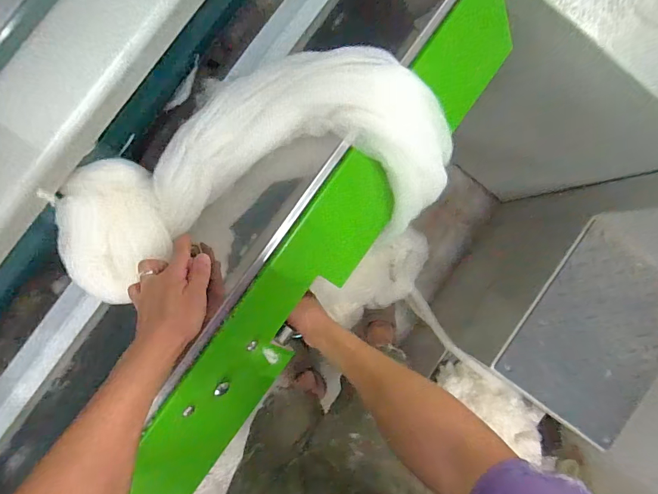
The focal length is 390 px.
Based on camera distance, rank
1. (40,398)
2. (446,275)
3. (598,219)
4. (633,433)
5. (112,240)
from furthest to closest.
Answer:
(446,275)
(633,433)
(598,219)
(40,398)
(112,240)

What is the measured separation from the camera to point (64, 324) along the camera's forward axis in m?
0.570

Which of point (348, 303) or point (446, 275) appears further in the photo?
point (446, 275)

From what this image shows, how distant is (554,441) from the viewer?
1182 millimetres

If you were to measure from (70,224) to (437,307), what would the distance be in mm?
1166

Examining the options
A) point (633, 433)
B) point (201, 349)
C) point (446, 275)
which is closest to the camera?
point (201, 349)

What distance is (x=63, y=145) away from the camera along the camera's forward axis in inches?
15.89

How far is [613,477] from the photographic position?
1.027 metres

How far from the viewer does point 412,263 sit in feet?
4.026

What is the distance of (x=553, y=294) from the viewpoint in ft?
2.762

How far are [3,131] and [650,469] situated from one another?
135.7 centimetres

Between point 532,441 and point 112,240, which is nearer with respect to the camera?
point 112,240

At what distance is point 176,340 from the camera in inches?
15.87

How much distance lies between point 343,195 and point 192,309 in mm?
227

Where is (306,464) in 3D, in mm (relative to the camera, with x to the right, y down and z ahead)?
(-32, 308, 556)

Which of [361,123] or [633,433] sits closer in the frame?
[361,123]

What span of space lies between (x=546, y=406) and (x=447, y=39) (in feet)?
2.581

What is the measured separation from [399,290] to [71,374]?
0.862 meters

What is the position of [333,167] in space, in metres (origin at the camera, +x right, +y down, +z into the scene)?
(0.005, -0.091, 0.454)

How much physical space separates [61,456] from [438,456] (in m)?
0.328

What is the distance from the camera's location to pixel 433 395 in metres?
0.416

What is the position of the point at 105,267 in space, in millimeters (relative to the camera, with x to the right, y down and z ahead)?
(-274, 25, 483)

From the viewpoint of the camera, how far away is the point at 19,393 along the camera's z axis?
22.24 inches
